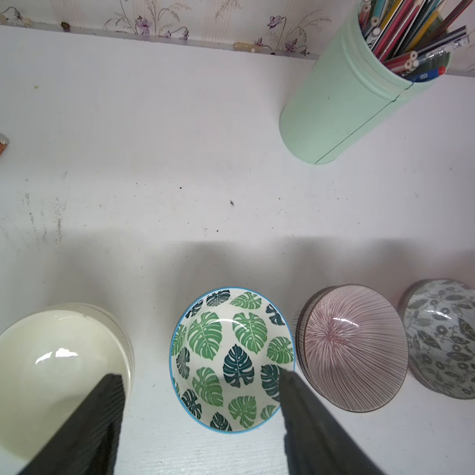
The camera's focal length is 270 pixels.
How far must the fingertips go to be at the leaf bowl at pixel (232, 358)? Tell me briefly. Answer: Straight-line range from the fingertips to the leaf bowl at pixel (232, 358): 0.214 m.
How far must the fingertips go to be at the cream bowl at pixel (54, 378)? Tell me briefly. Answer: Straight-line range from the fingertips to the cream bowl at pixel (54, 378): 0.218 m.
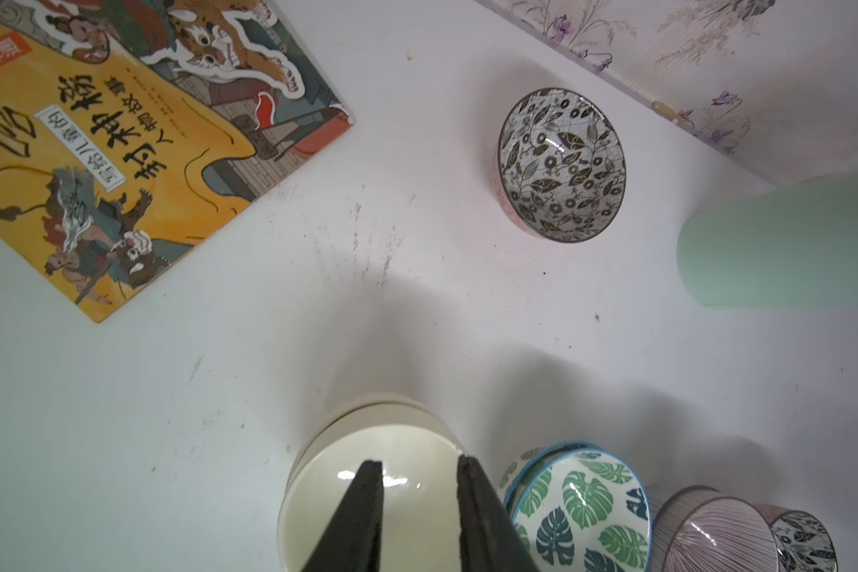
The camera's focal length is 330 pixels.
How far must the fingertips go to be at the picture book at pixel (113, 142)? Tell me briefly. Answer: Straight-line range from the fingertips to the picture book at pixel (113, 142): 0.284 m.
